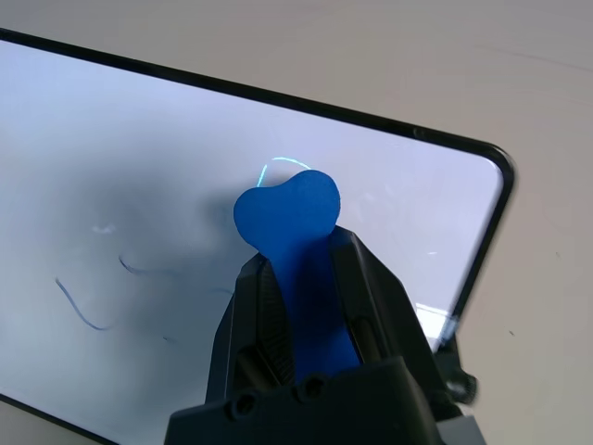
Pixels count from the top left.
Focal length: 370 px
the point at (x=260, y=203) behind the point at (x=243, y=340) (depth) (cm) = 3.1
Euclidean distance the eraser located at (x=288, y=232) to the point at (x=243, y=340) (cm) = 4.1
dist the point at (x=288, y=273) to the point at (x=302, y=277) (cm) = 0.5
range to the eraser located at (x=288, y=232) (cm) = 11.9
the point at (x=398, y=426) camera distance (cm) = 5.7
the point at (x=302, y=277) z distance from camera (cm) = 12.0
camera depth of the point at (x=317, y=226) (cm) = 11.8
